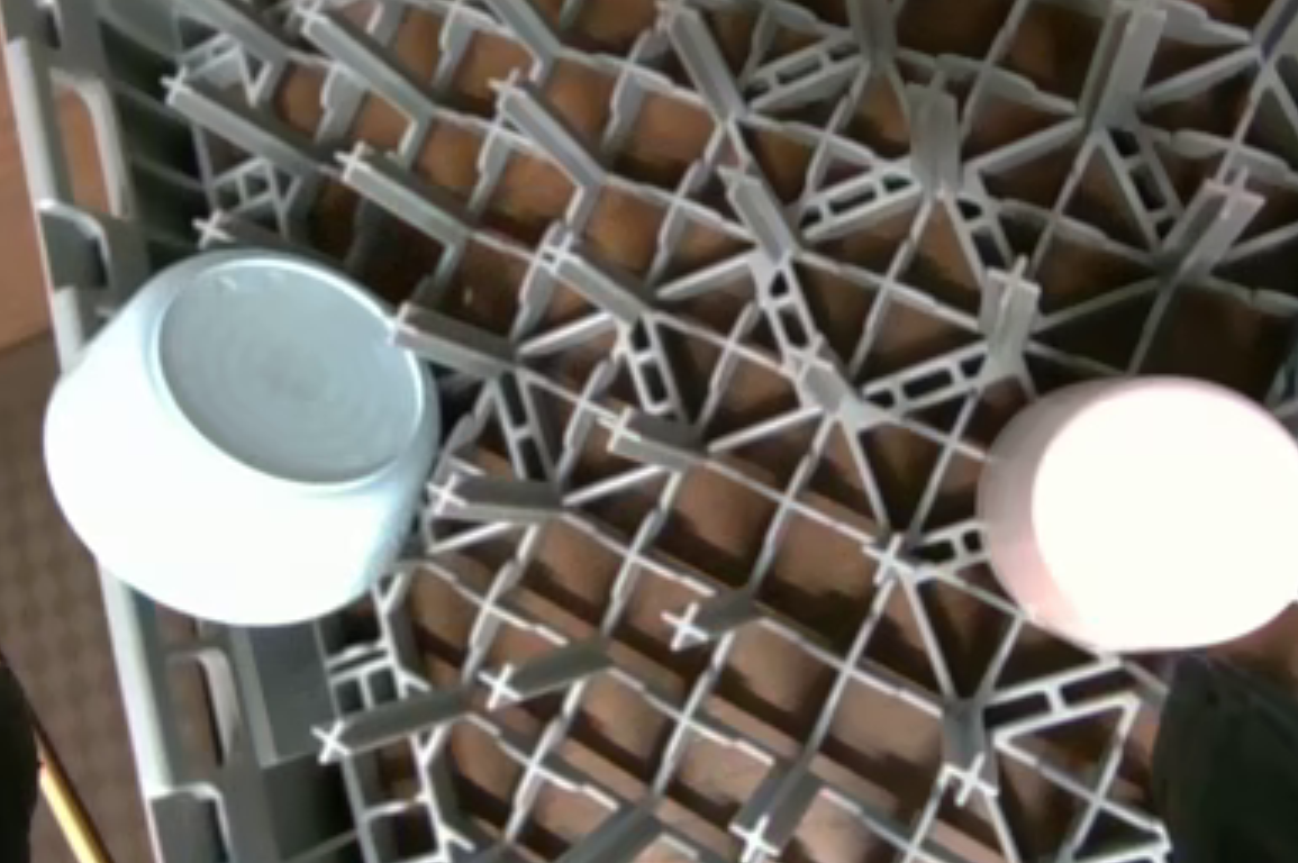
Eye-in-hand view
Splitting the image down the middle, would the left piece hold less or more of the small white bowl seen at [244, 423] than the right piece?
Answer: more
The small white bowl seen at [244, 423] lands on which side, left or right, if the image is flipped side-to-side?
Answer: right
